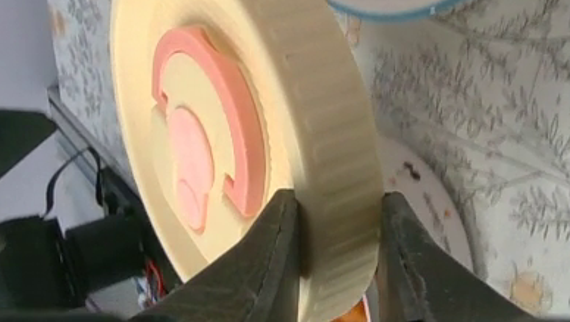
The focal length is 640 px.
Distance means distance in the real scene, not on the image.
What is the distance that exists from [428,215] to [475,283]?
16.2 centimetres

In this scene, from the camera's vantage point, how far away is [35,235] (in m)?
0.543

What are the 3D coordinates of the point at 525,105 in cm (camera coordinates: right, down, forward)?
(8.5, -2.0, 21.7)

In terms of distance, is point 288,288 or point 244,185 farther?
point 244,185

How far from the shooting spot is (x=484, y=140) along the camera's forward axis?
0.237m

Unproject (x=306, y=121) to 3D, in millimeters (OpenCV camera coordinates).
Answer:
(5, -8, 132)

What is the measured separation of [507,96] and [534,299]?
7.9cm

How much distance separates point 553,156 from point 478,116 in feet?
0.113

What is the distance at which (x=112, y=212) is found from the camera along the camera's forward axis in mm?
650

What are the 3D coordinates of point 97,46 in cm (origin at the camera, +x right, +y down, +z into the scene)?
(-17.5, -10.9, 61.4)

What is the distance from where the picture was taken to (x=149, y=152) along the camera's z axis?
8.73 inches

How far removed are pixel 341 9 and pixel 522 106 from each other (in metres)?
0.092

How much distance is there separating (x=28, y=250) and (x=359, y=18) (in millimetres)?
374

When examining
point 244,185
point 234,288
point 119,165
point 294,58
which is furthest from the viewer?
point 119,165

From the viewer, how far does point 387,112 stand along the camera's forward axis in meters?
0.281

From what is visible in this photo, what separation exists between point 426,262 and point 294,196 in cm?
4.4

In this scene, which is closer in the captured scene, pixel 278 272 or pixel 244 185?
pixel 278 272

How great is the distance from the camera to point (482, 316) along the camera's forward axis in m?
0.072

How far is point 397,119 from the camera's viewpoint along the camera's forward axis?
10.92 inches

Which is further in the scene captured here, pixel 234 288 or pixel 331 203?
pixel 331 203

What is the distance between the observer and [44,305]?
1.745 ft

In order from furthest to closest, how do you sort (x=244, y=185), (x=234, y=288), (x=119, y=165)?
(x=119, y=165), (x=244, y=185), (x=234, y=288)

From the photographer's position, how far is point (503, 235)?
242 mm
